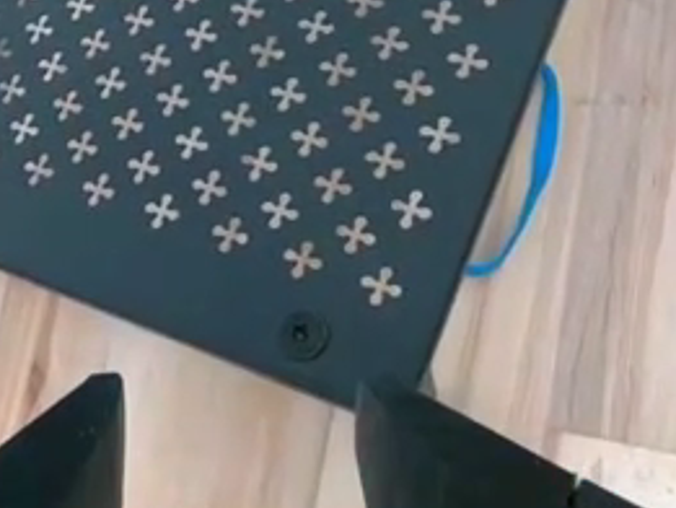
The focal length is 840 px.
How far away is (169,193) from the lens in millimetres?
175

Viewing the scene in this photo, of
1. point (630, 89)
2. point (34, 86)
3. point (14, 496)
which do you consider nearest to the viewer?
point (14, 496)

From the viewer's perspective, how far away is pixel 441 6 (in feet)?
0.584

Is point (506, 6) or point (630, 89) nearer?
point (506, 6)

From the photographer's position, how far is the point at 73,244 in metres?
0.175

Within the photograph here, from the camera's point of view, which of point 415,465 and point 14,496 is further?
point 415,465

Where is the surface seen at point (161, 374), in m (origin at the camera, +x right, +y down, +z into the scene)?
(-0.066, 0.045, 0.306)

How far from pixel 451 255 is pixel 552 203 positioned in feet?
0.495

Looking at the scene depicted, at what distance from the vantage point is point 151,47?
0.185 meters

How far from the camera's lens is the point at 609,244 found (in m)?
0.299

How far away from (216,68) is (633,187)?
6.84 inches

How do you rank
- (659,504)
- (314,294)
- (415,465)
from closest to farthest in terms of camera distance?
(415,465)
(314,294)
(659,504)

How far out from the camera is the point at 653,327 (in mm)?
291

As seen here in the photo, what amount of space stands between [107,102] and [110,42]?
0.015 m

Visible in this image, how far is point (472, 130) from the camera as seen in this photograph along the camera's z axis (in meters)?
0.170

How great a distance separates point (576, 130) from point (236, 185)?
0.173 meters

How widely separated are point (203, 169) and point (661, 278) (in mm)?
178

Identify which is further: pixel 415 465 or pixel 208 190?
pixel 208 190

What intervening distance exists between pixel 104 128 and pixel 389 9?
6.5cm

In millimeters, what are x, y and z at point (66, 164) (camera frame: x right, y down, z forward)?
(-61, -20, 180)

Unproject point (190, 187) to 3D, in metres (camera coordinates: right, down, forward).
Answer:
(-0.031, -0.014, 0.175)

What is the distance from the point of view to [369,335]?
162mm

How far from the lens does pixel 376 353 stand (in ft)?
0.528
